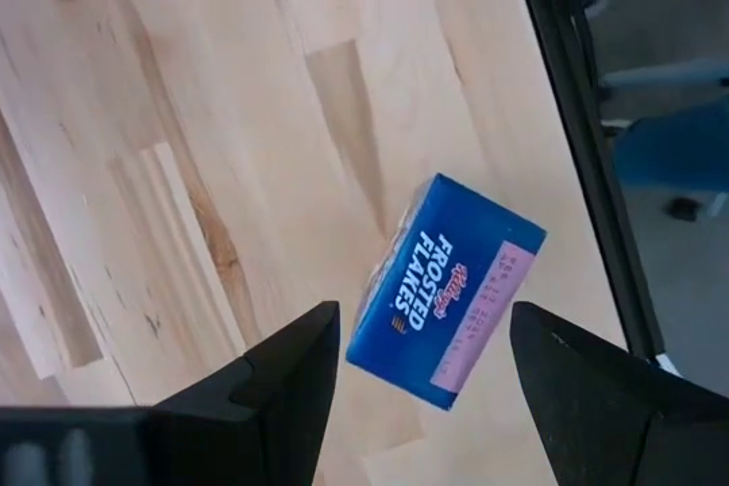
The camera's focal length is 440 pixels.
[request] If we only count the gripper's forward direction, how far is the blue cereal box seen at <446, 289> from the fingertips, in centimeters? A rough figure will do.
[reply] 4 cm
